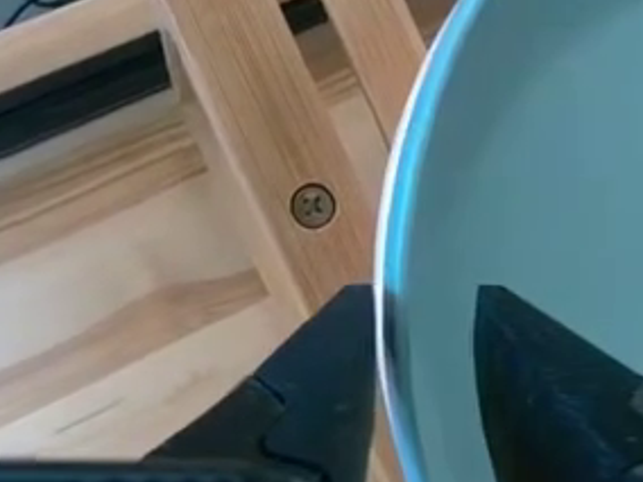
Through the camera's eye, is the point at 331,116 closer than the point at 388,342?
No

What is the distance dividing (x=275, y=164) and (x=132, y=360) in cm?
18.7

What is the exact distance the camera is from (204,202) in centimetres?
30.3

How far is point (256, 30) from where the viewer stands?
0.14 metres

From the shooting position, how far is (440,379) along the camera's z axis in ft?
0.40

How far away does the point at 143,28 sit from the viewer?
0.918 feet

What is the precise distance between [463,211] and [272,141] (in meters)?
0.04

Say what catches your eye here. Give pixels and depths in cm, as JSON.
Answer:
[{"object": "shelf", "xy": [297, 50], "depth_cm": 13.9}]

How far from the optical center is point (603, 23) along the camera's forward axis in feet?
0.43

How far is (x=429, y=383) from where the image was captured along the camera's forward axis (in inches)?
4.73

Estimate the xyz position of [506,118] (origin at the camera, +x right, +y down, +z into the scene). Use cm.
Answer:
(3.3, -2.2, 12.6)

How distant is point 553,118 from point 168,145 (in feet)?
0.65

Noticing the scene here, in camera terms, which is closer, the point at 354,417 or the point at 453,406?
the point at 354,417

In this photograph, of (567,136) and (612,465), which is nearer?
(612,465)

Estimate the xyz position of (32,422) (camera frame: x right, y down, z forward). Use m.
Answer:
(-0.112, 0.070, 0.298)

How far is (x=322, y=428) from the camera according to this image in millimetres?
65

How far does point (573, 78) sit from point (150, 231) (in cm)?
20.6

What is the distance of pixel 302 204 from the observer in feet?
0.46
